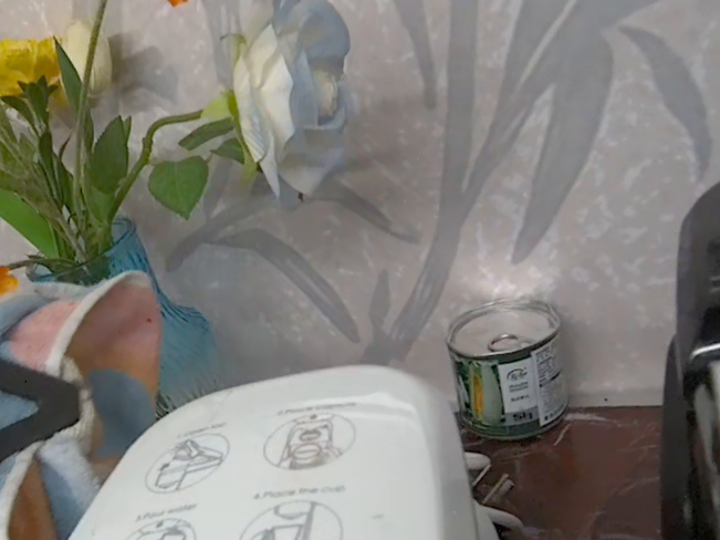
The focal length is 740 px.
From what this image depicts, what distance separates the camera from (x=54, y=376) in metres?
0.275

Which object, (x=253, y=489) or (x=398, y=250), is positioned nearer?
(x=253, y=489)

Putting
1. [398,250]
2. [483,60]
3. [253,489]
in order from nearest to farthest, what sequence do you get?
[253,489], [483,60], [398,250]

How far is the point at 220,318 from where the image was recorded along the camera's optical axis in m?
0.640

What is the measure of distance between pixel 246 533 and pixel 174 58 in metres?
0.454

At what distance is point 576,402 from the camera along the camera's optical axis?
0.545 m

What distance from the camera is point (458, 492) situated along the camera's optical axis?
0.536 ft

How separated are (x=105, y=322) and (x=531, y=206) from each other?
313mm

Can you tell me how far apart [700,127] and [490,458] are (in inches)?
8.74

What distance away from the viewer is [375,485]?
16.1cm

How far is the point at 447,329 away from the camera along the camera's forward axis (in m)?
0.550

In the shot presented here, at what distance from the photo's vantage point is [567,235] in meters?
0.537

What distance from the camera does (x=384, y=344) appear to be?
608mm

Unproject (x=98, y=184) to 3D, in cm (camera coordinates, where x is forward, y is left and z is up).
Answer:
(46.9, 16.8, 4.9)

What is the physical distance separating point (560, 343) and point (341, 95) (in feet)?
0.736

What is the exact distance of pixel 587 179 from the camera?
520mm

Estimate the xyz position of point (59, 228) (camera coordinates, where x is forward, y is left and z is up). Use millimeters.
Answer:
(465, 194, 24)

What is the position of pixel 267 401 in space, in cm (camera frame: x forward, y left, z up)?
(20.0, 2.6, -3.4)

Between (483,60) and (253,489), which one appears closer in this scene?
(253,489)

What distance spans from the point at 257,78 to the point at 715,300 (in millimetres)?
239

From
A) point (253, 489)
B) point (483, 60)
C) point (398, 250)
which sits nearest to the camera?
point (253, 489)

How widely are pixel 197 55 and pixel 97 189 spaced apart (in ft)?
0.423
